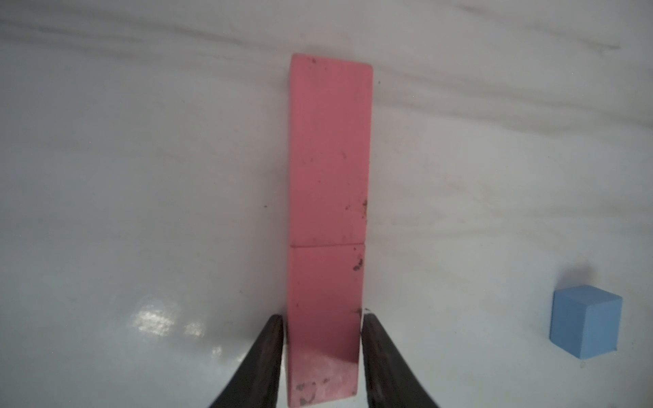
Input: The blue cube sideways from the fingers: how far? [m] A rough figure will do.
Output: right: 0.14 m
